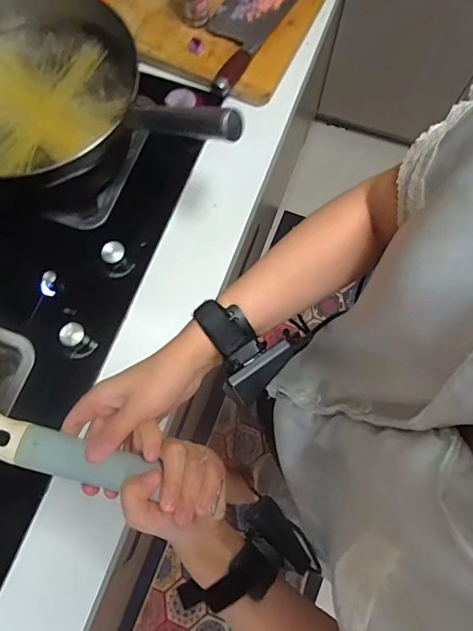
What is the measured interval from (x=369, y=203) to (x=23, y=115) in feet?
1.713

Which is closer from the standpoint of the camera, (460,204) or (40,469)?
(460,204)

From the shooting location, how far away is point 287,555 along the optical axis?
1.369 ft

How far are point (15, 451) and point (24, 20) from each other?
2.041ft

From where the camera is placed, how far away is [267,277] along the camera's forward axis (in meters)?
0.402

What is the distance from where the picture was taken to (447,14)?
1.166 m

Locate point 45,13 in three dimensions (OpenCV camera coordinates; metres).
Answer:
(-0.274, -0.431, 0.661)

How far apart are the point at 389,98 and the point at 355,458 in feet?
4.711

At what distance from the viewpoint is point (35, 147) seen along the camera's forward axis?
64.4 centimetres

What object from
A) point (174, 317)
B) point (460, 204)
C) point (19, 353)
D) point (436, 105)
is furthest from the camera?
point (436, 105)

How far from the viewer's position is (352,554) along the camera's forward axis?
0.856ft

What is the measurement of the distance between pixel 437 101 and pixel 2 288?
139.0 cm

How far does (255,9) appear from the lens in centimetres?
76.4

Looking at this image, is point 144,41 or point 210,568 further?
point 144,41

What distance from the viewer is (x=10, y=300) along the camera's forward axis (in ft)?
2.139

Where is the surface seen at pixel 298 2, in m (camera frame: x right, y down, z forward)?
(0.104, -0.532, 0.791)

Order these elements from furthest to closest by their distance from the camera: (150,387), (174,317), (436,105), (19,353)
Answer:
(436,105), (174,317), (19,353), (150,387)

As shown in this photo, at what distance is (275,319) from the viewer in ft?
1.326

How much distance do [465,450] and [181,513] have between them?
0.216 m

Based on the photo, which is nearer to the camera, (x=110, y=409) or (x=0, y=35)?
(x=110, y=409)

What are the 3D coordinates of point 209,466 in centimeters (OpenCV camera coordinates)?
(-2.2, 11.9, 36.3)

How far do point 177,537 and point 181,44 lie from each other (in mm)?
757

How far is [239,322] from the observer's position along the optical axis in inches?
15.50
